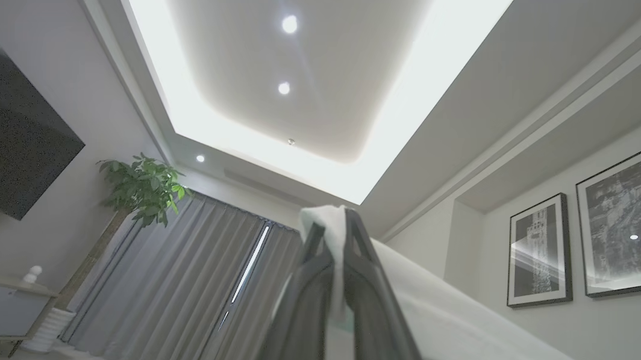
greater camera distance (pixel [235, 268], pixel [497, 24])	pixel [235, 268]
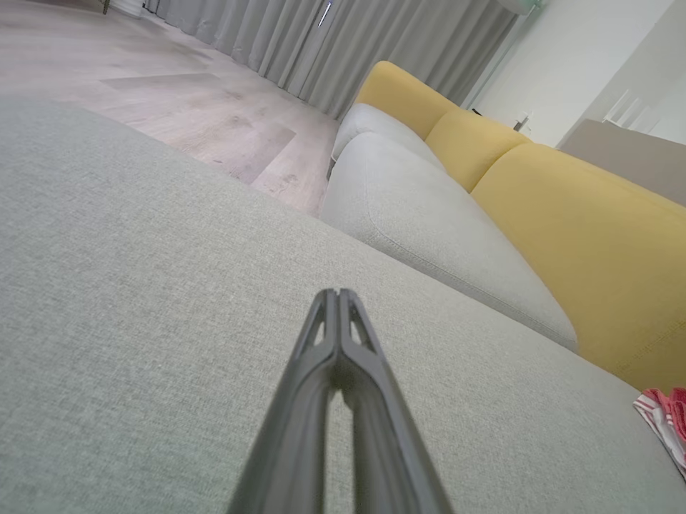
greater camera distance (pixel [1, 158], pixel [62, 258])	pixel [1, 158]
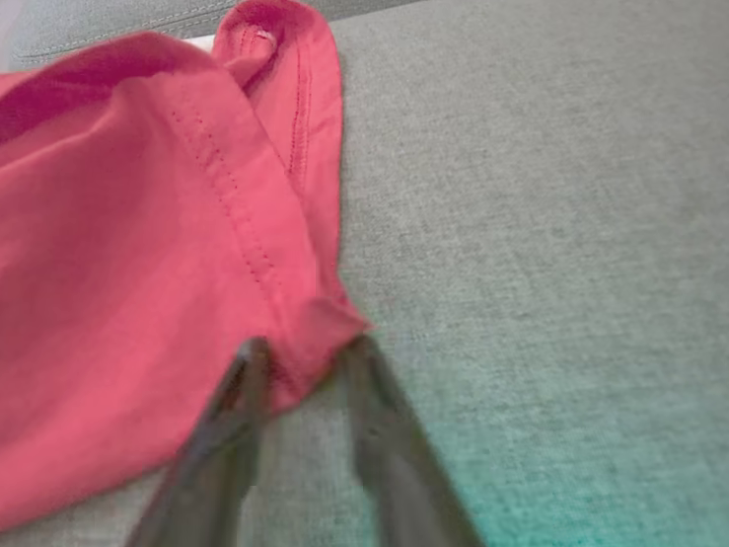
greater camera distance (pixel [109, 102], pixel [523, 102])	pixel [523, 102]
